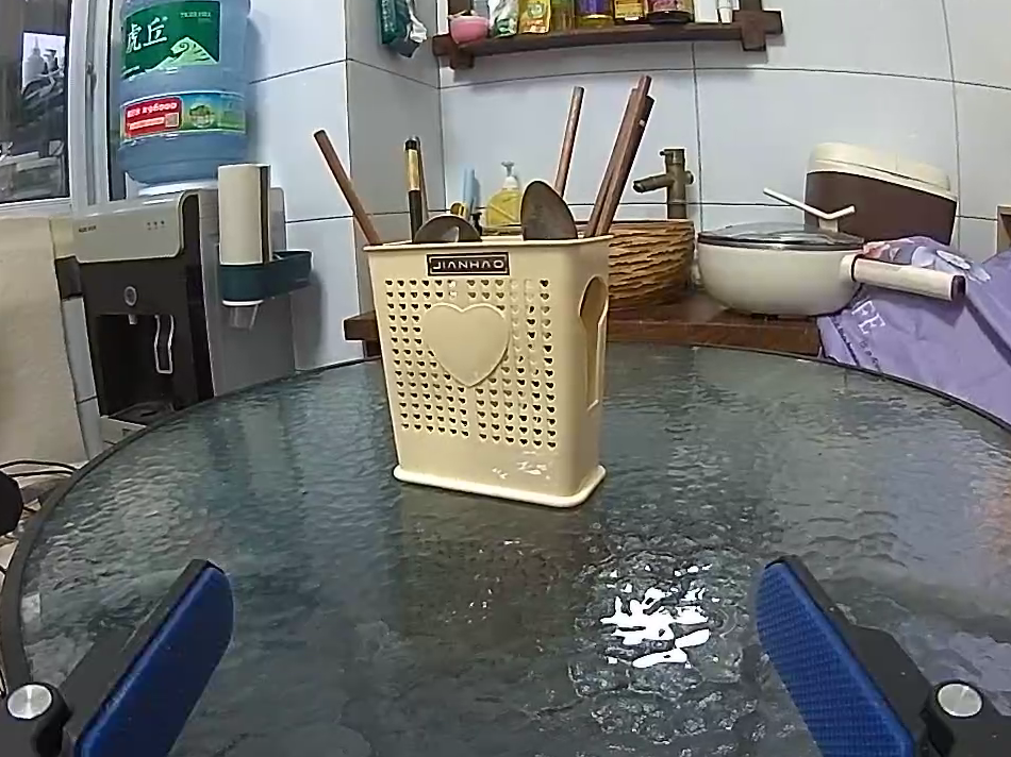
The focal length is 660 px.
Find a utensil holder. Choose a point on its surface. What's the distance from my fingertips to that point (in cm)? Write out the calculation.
Where the fingertips would meet: pixel (494, 553), depth ≈ 12.9 cm
Utensil holder: pixel (494, 326), depth ≈ 37.4 cm
Ahead = object depth − fingertip depth = 37.4 − 12.9 = 24.5 cm
Right of the fingertips ≈ 0.2 cm
Down from the fingertips ≈ -6.2 cm
Straight-line distance = √(ahead² + right² + down²) = √(24.5² + 0.2² + (-6.2)²) = 25.3 cm
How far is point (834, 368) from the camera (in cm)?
66.1
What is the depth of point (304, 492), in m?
0.430
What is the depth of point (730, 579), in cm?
29.6
